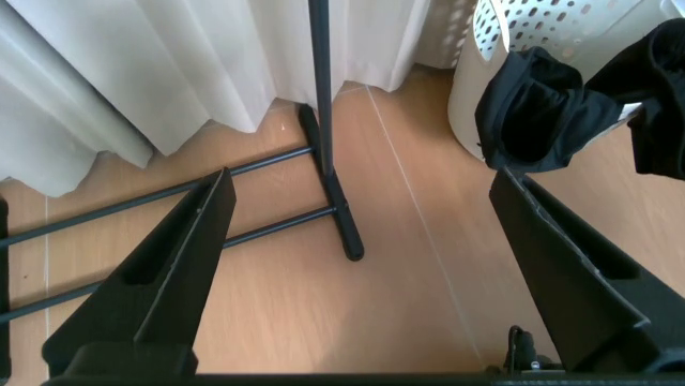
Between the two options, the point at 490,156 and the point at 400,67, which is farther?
the point at 400,67

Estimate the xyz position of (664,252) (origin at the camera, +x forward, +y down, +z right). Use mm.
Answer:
(783, 140, 724)

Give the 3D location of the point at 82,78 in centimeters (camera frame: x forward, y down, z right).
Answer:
(56.0, -17.8, -41.2)

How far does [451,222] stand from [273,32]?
0.547 metres

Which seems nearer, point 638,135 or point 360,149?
point 638,135

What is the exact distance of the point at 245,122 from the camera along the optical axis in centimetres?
80.3

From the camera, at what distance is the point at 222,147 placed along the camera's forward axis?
85.5 cm

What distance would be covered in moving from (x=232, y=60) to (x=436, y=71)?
0.559 meters

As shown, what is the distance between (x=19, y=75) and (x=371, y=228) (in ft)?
2.255

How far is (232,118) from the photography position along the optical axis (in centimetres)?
78.2

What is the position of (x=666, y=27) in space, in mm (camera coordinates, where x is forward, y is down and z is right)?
(527, -242, 487)

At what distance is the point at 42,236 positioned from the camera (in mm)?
776

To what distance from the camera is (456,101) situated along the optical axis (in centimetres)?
79.7

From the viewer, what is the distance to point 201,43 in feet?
1.854

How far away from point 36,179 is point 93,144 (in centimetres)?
12.4

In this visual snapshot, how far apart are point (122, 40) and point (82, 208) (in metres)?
0.442

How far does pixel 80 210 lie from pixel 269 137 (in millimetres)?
457

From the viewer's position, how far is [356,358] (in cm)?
69.2

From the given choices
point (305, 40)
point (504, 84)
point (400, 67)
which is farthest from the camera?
point (400, 67)

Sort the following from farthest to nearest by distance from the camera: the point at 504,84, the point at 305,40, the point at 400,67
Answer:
1. the point at 400,67
2. the point at 305,40
3. the point at 504,84

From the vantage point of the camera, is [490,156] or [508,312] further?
[508,312]

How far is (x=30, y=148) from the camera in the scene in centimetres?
66.8

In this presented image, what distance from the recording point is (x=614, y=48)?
0.763 metres
